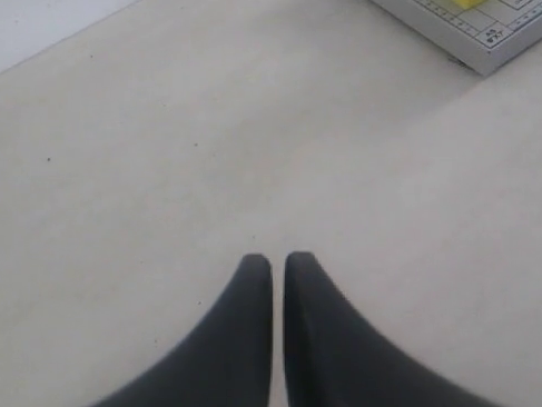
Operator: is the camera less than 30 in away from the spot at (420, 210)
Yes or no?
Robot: Yes
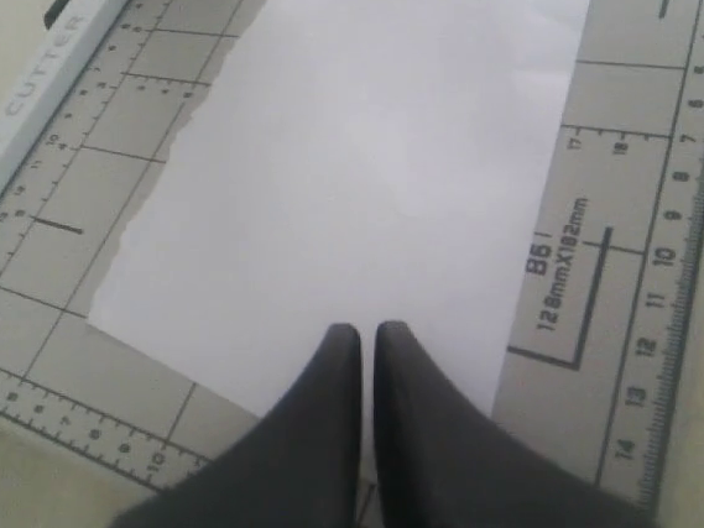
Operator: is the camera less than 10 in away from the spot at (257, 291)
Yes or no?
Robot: Yes
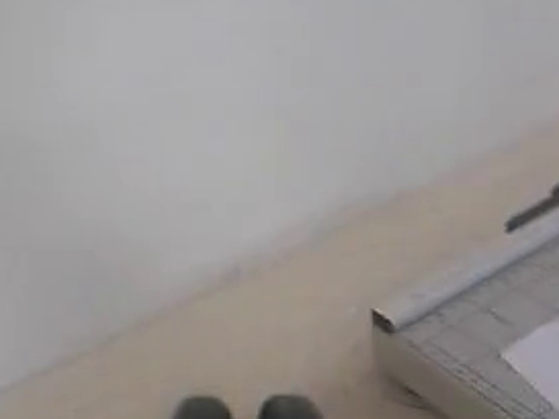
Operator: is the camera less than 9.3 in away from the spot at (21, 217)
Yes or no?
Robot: No
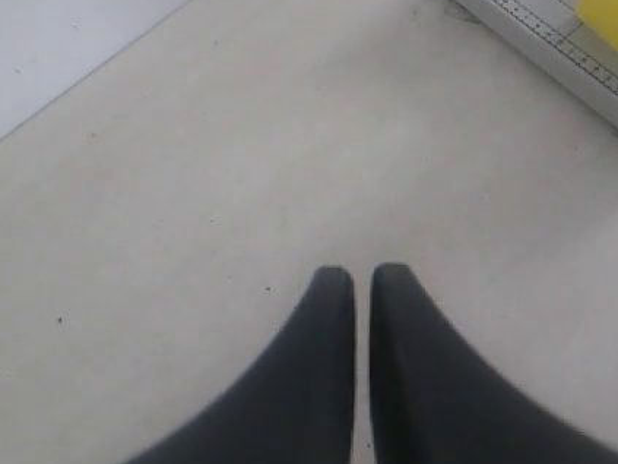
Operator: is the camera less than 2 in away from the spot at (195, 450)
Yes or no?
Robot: No
